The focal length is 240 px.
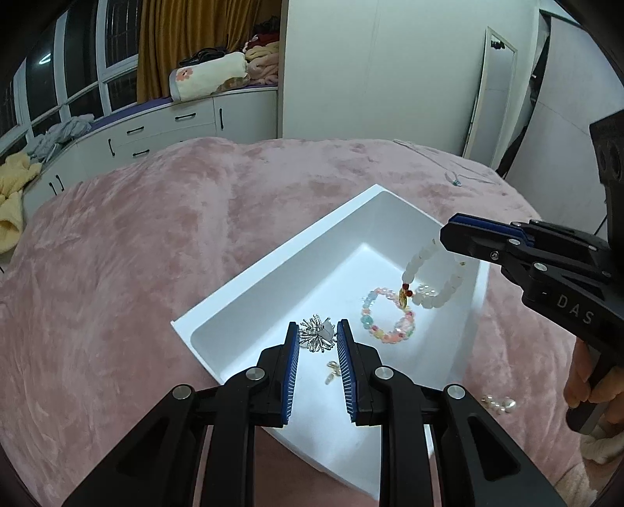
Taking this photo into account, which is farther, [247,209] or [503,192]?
[503,192]

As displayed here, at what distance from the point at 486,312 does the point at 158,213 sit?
0.520 m

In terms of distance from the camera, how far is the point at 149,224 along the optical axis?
274mm

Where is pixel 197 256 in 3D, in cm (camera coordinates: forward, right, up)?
(27.4, -14.5, 1.6)

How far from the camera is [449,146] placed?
1.260 metres

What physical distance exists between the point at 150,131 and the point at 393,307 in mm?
1596

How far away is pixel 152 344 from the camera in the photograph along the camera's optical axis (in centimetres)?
18.9

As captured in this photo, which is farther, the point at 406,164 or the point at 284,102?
the point at 284,102

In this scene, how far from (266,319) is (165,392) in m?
0.128

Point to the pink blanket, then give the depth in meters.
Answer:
(155, 253), 0.248 meters

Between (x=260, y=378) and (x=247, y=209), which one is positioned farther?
(x=247, y=209)

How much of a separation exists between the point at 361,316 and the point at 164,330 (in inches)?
8.78

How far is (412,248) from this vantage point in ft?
1.046

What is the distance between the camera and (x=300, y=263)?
0.709 ft

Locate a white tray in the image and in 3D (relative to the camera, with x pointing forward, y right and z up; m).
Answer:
[273,269], at (0.183, -0.032, 0.000)

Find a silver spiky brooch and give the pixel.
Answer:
[316,334]

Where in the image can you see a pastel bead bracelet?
[386,317]

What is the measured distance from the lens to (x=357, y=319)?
0.280 meters

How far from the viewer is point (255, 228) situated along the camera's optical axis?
346mm

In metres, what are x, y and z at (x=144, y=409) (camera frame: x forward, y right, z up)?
(0.153, -0.159, -0.131)

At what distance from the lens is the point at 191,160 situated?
1.275 feet
